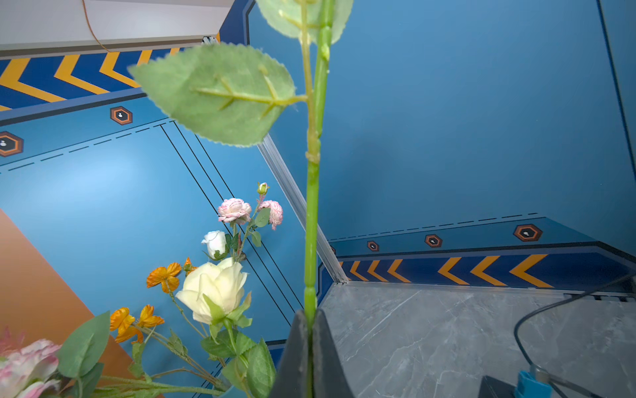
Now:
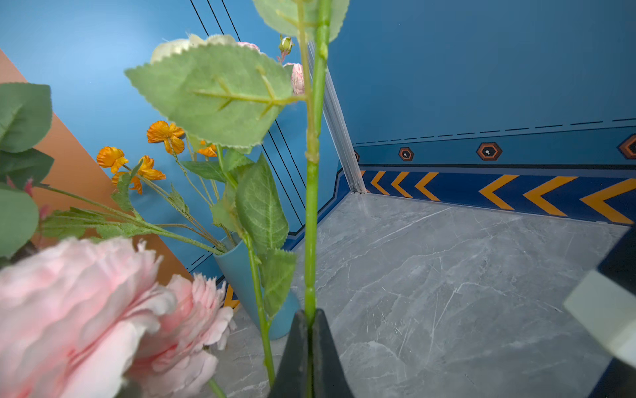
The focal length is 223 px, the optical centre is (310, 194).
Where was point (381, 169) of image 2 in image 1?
[356, 260]
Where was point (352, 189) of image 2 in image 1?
[335, 280]
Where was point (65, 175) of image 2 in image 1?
hidden
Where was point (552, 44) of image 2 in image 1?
[445, 174]
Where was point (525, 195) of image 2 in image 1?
[471, 272]
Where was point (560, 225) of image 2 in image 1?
[501, 298]
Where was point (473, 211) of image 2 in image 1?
[437, 293]
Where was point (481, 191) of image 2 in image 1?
[439, 271]
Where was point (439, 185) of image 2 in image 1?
[406, 269]
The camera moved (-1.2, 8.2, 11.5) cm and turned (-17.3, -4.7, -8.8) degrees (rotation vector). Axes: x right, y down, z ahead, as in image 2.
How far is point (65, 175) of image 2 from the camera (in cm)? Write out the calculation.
In image 1: hidden, so can't triangulate
Depth by eye ≈ 39.6 cm
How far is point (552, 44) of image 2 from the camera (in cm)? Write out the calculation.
In image 1: (445, 174)
Lens distortion: small, but non-square pixels can throw off triangulation
Depth by eye ≈ 36.1 cm
